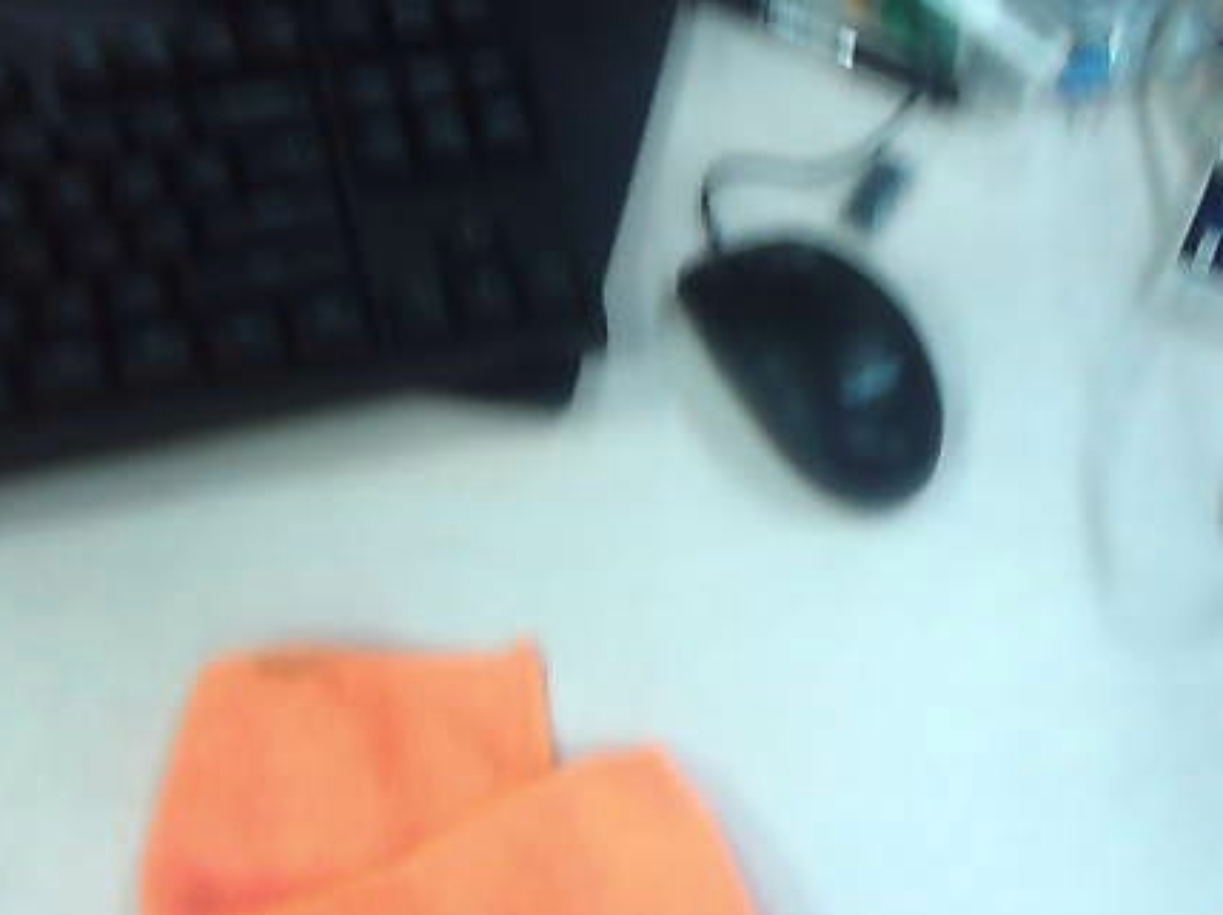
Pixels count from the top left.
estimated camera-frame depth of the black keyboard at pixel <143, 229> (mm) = 380
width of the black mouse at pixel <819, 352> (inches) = 2
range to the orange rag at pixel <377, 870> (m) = 0.32
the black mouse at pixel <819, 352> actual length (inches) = 4
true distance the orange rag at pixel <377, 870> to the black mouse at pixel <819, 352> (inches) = 8
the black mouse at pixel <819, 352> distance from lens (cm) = 40
